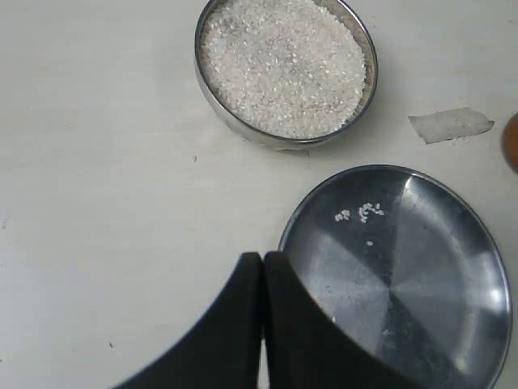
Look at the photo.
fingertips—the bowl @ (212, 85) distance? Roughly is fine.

183mm away.

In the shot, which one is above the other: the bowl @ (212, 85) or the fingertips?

The bowl @ (212, 85) appears above the fingertips in the shot.

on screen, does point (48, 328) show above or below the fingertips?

Point (48, 328) appears below the fingertips in the image.

